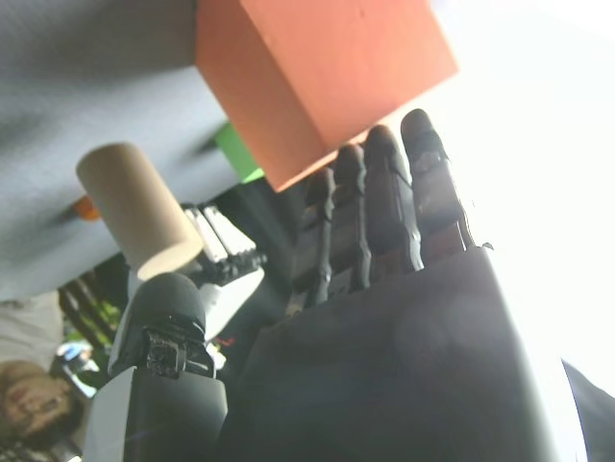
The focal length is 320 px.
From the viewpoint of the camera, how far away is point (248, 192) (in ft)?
2.519
